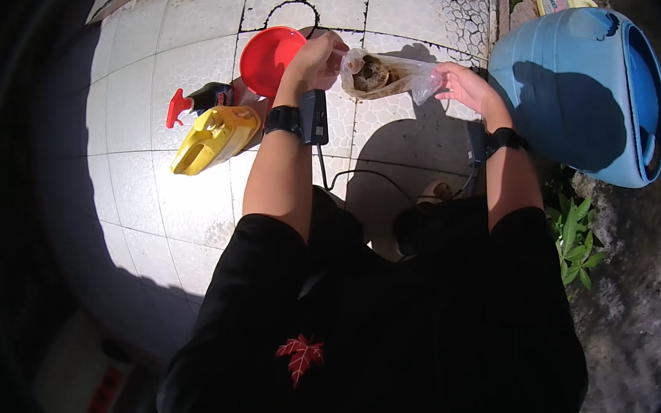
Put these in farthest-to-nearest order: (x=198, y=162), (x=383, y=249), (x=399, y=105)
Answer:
(x=383, y=249), (x=399, y=105), (x=198, y=162)

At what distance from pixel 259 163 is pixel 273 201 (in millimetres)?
55

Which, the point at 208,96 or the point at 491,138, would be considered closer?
the point at 491,138

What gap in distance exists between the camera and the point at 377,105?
2.096 ft

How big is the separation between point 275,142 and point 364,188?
1.538 ft

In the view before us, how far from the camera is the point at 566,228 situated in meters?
0.33

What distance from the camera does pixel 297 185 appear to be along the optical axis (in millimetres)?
300

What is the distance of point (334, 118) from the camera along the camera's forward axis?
66.7 cm

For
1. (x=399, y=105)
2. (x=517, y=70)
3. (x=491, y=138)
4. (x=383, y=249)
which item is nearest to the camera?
(x=491, y=138)

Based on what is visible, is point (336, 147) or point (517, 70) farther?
point (336, 147)

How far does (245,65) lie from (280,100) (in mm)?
370

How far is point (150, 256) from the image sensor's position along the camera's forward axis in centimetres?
95.8

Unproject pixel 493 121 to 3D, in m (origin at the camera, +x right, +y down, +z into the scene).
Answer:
(0.263, -0.142, 0.307)

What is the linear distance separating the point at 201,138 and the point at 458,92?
0.55 m

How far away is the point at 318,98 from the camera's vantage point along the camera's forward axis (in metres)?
0.28

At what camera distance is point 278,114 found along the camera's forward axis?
0.962 feet

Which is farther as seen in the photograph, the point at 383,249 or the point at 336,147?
the point at 383,249

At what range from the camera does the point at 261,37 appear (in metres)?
0.50

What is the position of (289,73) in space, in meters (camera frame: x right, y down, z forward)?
(-0.062, -0.191, 0.304)

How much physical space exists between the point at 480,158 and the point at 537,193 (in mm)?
104

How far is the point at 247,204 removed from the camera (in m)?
0.29

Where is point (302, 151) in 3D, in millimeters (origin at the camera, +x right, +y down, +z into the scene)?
(-38, -71, 307)

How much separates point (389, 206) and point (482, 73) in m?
0.54
